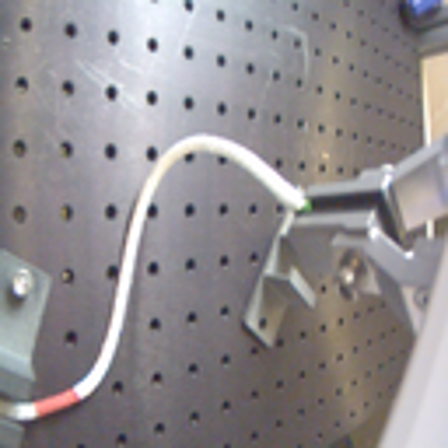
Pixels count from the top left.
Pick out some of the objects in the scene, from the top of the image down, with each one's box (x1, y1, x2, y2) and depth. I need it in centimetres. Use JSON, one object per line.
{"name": "gray metal bracket", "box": [416, 24, 448, 56], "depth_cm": 41.0}
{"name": "gray metal bracket", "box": [245, 214, 315, 346], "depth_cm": 24.5}
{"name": "gray metal bracket", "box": [0, 252, 52, 448], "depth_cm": 15.9}

